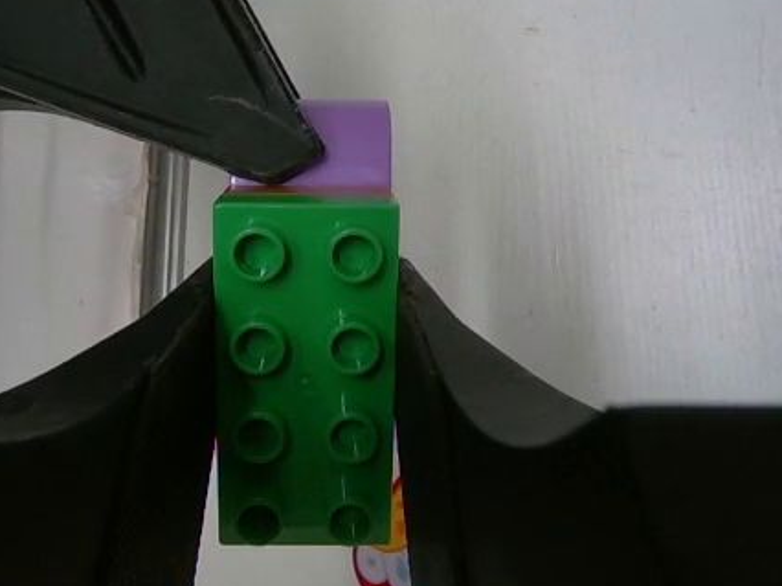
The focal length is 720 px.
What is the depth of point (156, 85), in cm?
13.5
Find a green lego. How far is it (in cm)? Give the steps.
Position in the image: (307, 263)
Opposite edges: (301, 542), (306, 195)
Size in pixels = sqrt((306 - 301)^2 + (542 - 195)^2) = 347 px
Physical size ≈ 6.3 cm
Distance = focal length * physical size / size in pixels = 720 * 6.3 / 347 = 13.1 cm
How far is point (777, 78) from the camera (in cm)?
27.1
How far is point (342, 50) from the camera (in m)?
0.380
